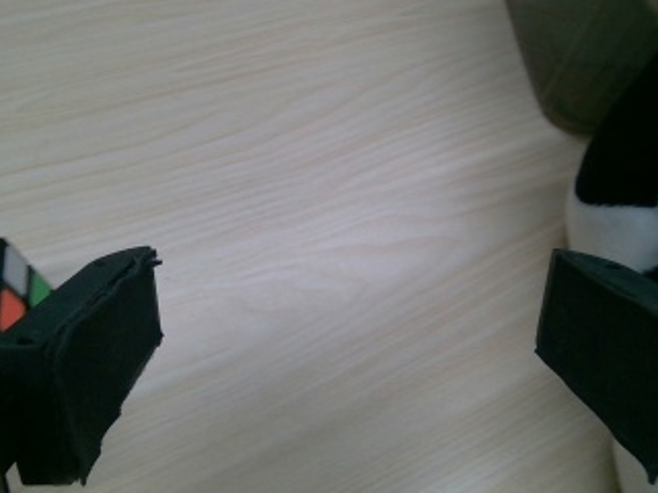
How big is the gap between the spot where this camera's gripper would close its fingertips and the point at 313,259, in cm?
11.3

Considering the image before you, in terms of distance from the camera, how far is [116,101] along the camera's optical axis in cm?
27.3

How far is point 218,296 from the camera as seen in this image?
211 mm

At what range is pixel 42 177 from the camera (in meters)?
0.237

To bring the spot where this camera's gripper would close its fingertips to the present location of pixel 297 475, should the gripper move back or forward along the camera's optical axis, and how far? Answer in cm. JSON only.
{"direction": "forward", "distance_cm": 6.1}

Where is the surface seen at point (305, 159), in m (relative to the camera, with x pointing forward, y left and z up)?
(0.262, 0.014, 0.051)

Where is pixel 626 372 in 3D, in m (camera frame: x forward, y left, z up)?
(0.074, -0.048, -0.021)

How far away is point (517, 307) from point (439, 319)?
41 millimetres

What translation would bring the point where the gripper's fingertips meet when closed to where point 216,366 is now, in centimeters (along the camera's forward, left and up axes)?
(7.9, 5.3, -4.5)

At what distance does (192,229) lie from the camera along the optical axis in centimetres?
22.9

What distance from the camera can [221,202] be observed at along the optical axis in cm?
23.9

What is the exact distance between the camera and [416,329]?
0.695ft

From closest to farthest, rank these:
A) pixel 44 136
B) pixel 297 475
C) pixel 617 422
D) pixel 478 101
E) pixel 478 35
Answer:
pixel 617 422
pixel 297 475
pixel 44 136
pixel 478 101
pixel 478 35

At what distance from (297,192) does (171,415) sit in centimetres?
12.9

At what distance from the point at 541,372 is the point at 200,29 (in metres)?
0.308

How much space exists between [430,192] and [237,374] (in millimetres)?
146

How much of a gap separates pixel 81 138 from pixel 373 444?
23.0 cm

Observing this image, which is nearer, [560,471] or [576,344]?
[576,344]

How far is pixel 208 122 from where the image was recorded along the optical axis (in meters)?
0.270

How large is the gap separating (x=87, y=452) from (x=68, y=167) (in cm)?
22.1

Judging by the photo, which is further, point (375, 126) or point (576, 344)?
point (375, 126)

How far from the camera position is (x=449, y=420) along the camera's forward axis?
0.628 ft

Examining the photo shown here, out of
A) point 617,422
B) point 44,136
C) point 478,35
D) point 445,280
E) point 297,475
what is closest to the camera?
point 617,422

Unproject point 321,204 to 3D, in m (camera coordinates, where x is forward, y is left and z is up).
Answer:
(0.245, 0.004, 0.023)

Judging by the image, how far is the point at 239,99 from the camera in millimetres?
283

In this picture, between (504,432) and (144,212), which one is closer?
(504,432)

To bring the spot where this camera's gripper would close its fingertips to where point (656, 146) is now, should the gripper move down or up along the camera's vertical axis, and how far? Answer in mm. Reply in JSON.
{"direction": "up", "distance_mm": 43}
